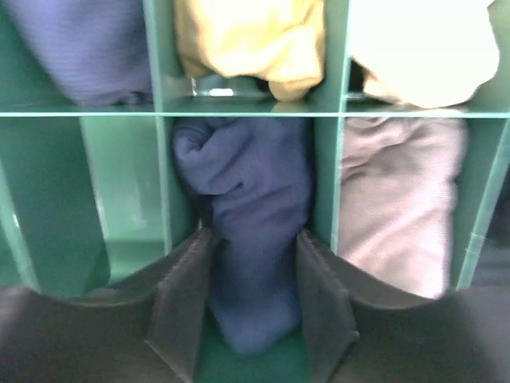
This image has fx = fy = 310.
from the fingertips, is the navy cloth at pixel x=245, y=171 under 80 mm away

yes

